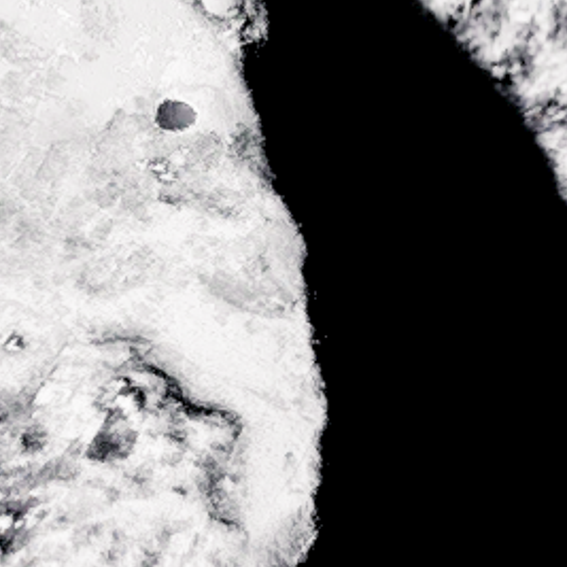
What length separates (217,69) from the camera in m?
1.49

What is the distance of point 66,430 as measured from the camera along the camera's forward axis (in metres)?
1.02

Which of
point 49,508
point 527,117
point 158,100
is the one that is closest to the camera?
point 49,508

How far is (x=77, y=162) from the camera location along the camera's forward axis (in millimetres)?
1421

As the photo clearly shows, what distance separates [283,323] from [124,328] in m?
0.25

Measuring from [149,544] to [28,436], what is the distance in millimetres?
243

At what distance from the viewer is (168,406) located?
104 cm

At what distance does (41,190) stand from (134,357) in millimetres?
453

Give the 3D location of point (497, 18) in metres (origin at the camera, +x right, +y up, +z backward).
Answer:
(0.87, 1.07, -2.58)

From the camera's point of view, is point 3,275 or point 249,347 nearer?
point 249,347

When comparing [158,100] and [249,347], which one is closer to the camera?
[249,347]

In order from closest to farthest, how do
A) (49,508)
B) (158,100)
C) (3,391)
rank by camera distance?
(49,508) → (3,391) → (158,100)

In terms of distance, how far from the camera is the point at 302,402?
42.3 inches

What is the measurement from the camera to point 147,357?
1116 millimetres

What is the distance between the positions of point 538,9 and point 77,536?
251cm

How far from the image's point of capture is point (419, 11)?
245cm

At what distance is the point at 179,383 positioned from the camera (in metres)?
1.09

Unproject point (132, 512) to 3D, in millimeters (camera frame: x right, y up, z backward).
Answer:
(-176, -284, -919)

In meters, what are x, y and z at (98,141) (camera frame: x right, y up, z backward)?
(-0.35, 0.29, -1.44)

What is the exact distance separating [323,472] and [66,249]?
611mm

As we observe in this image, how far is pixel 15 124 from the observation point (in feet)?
4.78

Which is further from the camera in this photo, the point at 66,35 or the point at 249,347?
the point at 66,35

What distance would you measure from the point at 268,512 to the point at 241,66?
97 centimetres
